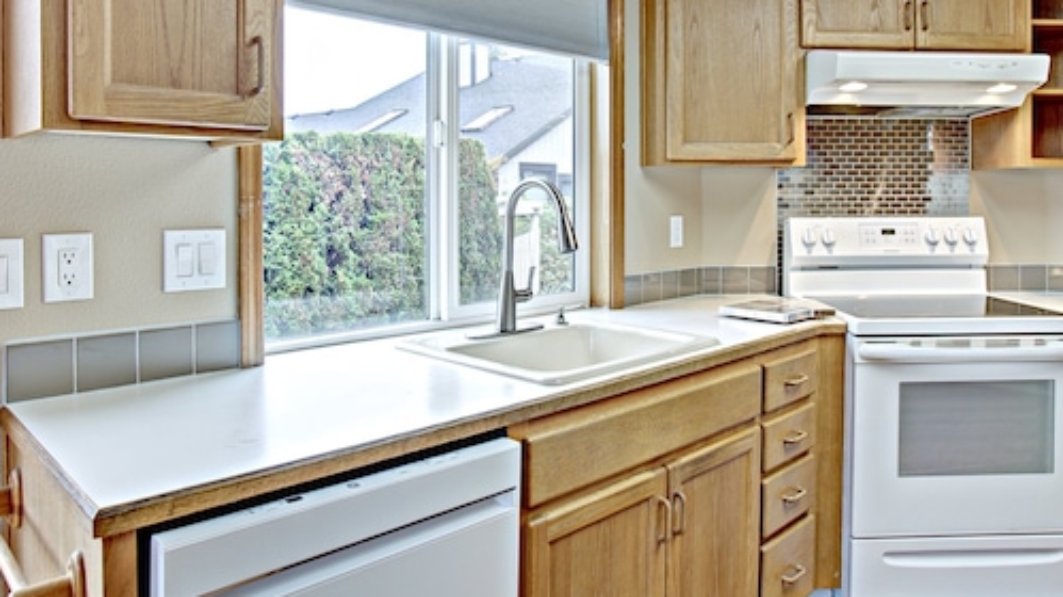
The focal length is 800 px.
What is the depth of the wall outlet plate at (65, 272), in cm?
137.6
